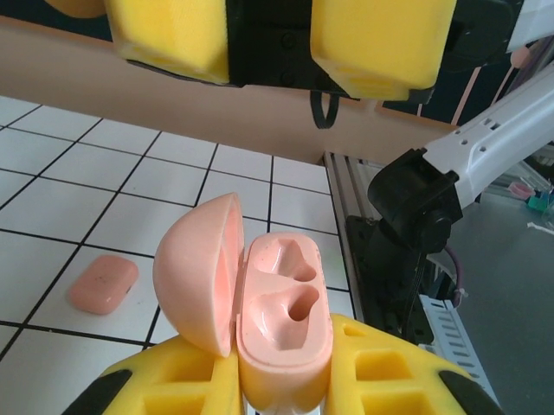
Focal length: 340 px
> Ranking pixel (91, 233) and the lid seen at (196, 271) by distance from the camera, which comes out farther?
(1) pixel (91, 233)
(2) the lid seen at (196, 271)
1
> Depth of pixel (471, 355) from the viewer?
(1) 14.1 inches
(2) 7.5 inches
1
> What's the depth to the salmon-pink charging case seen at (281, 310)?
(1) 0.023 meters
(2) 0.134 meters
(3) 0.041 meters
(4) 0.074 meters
4
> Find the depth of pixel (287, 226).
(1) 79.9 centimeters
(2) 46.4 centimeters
2
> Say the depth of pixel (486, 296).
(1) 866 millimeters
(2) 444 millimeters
2
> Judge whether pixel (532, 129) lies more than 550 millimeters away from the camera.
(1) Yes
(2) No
2
